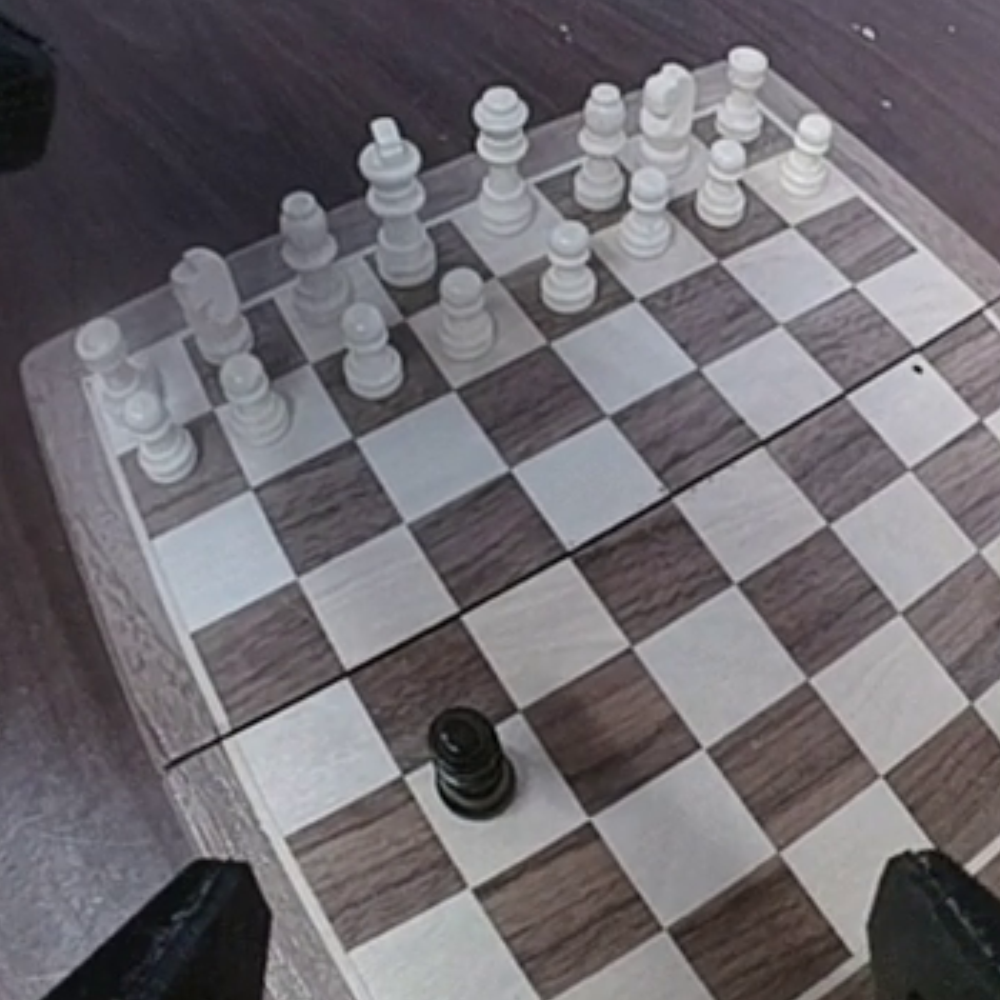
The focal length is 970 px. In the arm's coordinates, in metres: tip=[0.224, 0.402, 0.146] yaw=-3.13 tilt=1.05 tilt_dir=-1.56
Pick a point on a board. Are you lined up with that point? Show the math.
Board: at (695, 532)
Where the gripper would land, going straight down: (572, 969)
Offset right in the image ≈ 0.033 m
Offset up in the image ≈ 0.105 m
Image right, in the arm's axes = (cos(yaw), sin(yaw)) = (cos(-3.13), sin(-3.13)) = (-1.000, -0.012)
Image up, in the arm's axes = (-sin(yaw), cos(yaw)) = (0.012, -1.000)
Move = offset right · image right + offset up · image up = 0.033 · (-1.000, -0.012) + 0.105 · (0.012, -1.000) = (-0.032, -0.105) m
Goal = tip + move = (0.224, 0.402) + (-0.032, -0.105) = (0.192, 0.297) m
Length of the move = √((-0.032)² + (-0.105)²) = 0.110 m
Lined up (within 0.02 m)? 0.110 ≥ 0.02, so no
